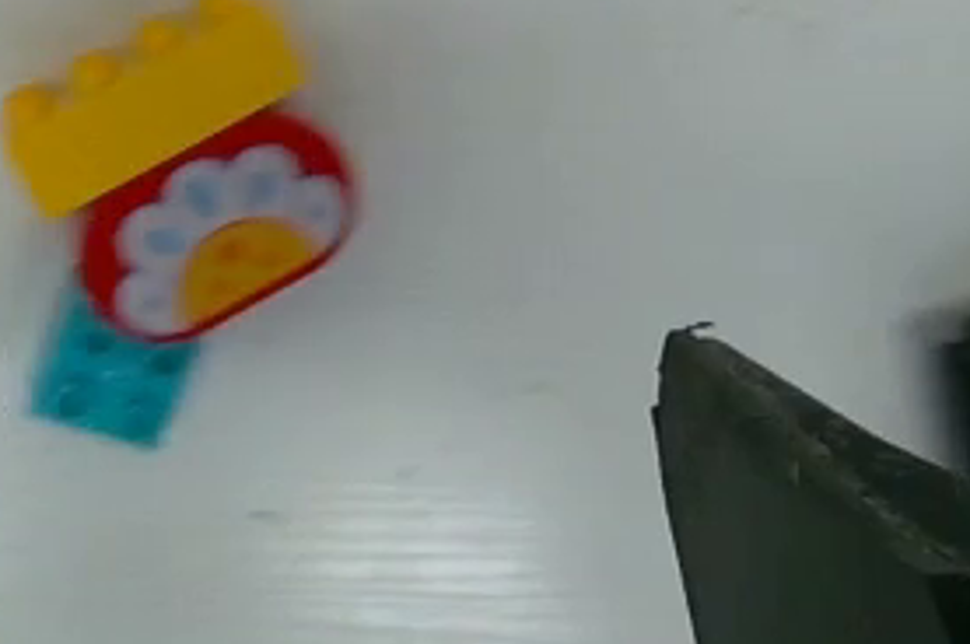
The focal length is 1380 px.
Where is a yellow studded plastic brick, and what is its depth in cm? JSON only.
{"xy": [204, 68], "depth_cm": 28.4}
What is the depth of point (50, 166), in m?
0.281
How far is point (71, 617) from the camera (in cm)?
33.7
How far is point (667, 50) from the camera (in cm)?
34.2
